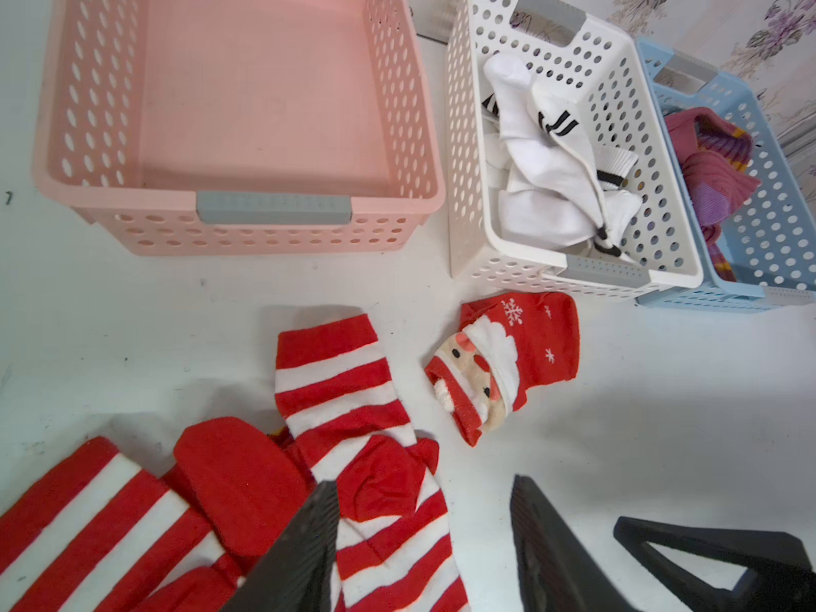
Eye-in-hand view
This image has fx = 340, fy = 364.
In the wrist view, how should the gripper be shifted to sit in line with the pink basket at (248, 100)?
155 mm to the left, 99 mm up
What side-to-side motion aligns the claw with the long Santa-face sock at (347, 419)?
52 mm to the left
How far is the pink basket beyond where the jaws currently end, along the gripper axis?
277 mm
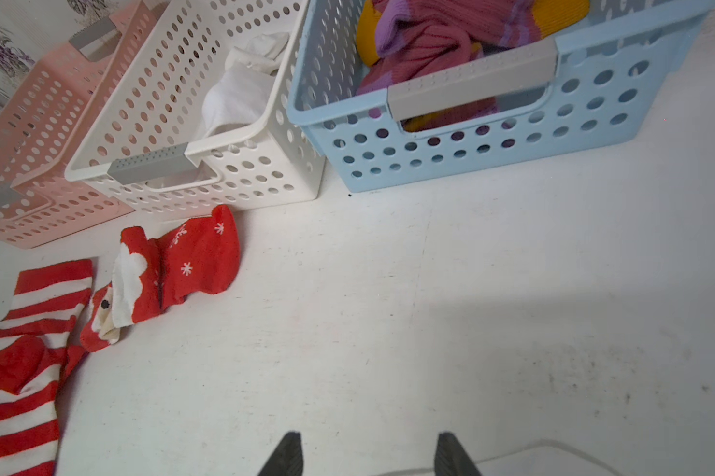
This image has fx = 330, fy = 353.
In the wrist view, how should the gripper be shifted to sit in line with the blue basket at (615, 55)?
117 mm to the right, 102 mm up
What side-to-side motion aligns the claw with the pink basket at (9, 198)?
347 mm to the left
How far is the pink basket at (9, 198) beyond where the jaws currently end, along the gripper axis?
245 mm
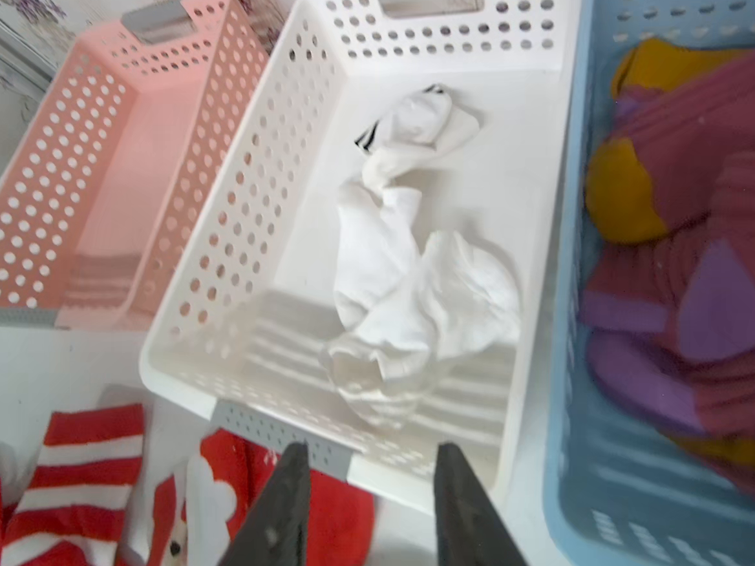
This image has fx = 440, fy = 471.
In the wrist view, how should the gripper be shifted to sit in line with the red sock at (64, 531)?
204 mm to the left, 219 mm down
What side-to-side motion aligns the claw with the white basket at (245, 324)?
89 mm to the left
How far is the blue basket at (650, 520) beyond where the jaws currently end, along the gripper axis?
63 mm
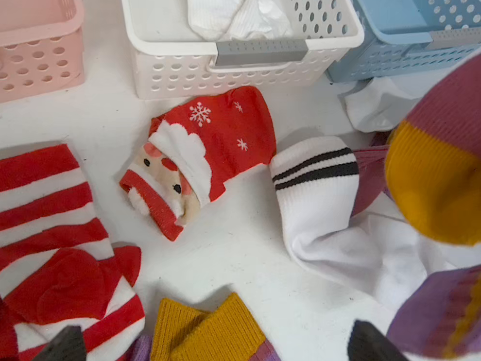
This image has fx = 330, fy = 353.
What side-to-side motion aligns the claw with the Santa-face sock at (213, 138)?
5 mm to the left
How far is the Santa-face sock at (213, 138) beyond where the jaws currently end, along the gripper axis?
213 mm
